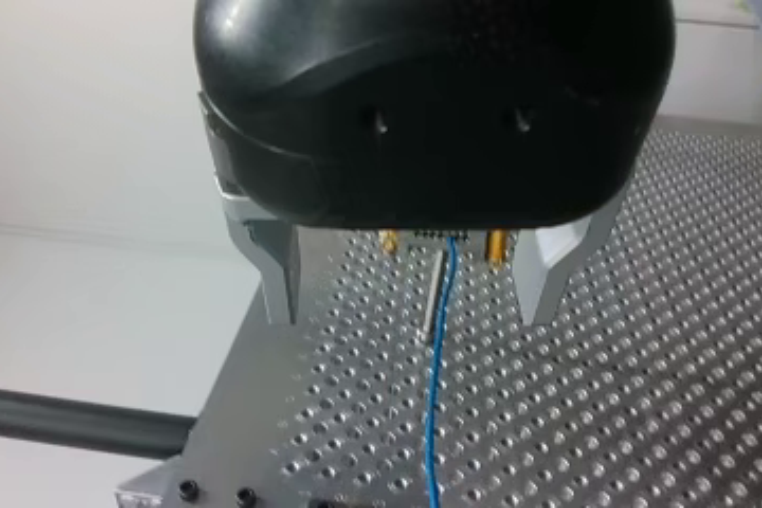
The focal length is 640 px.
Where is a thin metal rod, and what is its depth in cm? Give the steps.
Position in the image: (121, 430)
Opposite edges: (43, 441), (50, 399)
Size in pixels = √((50 − 43)² + (441 − 399)²) = 43 px
Actual size ≈ 2.6 cm
Distance from the camera = focal length × actual size ÷ size in pixels = 640 × 2.6 ÷ 43 = 38.7 cm
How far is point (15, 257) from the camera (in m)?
1.605
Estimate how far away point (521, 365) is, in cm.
43.7
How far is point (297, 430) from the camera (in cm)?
37.6
